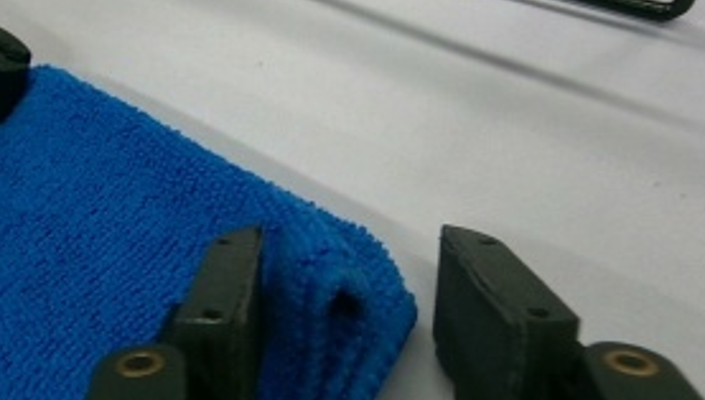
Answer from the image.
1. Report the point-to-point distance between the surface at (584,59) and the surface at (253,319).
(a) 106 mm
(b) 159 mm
a
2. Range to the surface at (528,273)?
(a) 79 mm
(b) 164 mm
a
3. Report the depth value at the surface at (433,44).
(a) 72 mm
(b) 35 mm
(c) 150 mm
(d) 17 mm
c
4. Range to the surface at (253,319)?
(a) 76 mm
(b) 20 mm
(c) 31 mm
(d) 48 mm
a
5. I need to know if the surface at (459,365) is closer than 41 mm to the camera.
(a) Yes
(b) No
b
